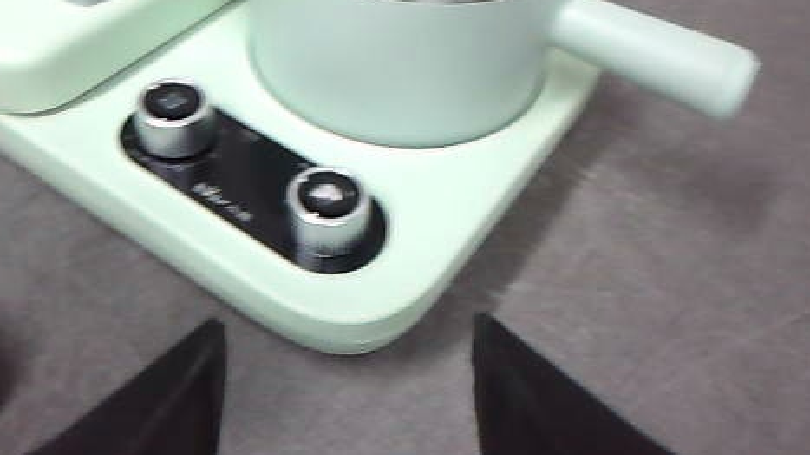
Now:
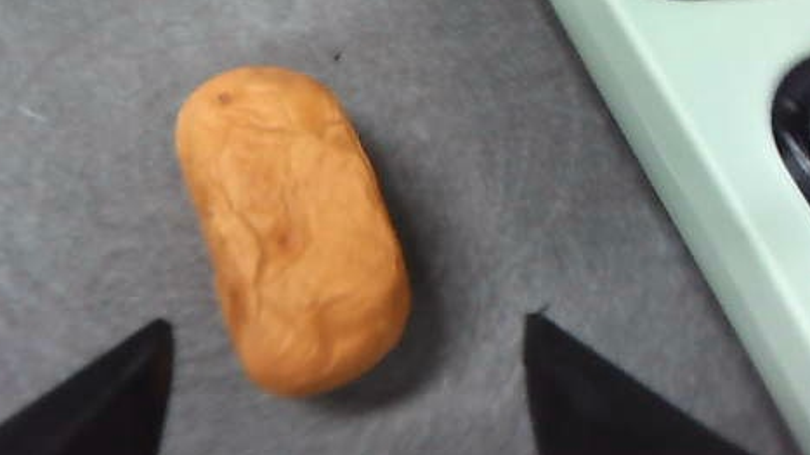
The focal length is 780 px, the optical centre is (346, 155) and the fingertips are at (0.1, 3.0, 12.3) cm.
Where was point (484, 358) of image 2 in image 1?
[42, 364]
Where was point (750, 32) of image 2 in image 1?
[99, 115]
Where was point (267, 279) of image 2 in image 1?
out of view
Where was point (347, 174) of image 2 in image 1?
out of view
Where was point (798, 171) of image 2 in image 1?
[147, 164]
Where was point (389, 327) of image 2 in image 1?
out of view
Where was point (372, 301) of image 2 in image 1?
out of view
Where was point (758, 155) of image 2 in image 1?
[122, 167]
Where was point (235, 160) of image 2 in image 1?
out of view
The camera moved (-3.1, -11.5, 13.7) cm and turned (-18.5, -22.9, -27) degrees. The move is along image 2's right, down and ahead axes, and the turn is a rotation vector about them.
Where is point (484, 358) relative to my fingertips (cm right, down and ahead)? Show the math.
In image 1: (42, 364)
Lens distortion: small
With the camera's turn undone = (42, 364) rotated by (18.5, 22.9, 27) degrees = (363, 31)
Disparity in y = 31 - 358 = -327 px
Pixels from centre = 31 - 155 = -124 px
Depth = (focal length * move down - pixels from centre * move ahead) / disparity = (780 * (-11.5) - (-124) * 13.7) / (-327) = (-8970 - (-1698.8)) / (-327) = -7271.2 / (-327) = 22.2 cm
Right of the camera = (x - centre x) * depth / focal length = (484 - 346) * 22.2 / 780 = 3.9 cm
Down from the camera = (y - centre y) * depth / focal length = (358 - 155) * 22.2 / 780 = 5.8 cm
From the fingertips = (right, down, depth) - fingertips = (3.9, 5.8, 22.2) - (0.1, 3.0, 12.3) = (3.8, 2.8, 9.9) cm
Between the fingers? no
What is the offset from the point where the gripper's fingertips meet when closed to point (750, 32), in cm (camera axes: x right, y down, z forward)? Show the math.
In image 1: (99, 115)
Lens distortion: small
With the camera's turn undone = (99, 115) rotated by (18.5, 22.9, 27) degrees = (512, -180)
Disparity in x = 512 - 750 = -238 px
Pixels from centre = 512 - 346 = 166 px
Depth = (focal length * move right - pixels from centre * move ahead) / disparity = (780 * (-3.1) - 166 * 13.7) / (-238) = (-2418 - 2274.2) / (-238) = -4692.2 / (-238) = 19.7 cm
Right of the camera = (x - centre x) * depth / focal length = (750 - 346) * 19.7 / 780 = 10.2 cm
Down from the camera = (y - centre y) * depth / focal length = (32 - 155) * 19.7 / 780 = -3.1 cm
From the fingertips = (right, down, depth) - fingertips = (10.2, -3.1, 19.7) - (0.1, 3.0, 12.3) = (10.1, -6.1, 7.4) cm
Between the fingers? no
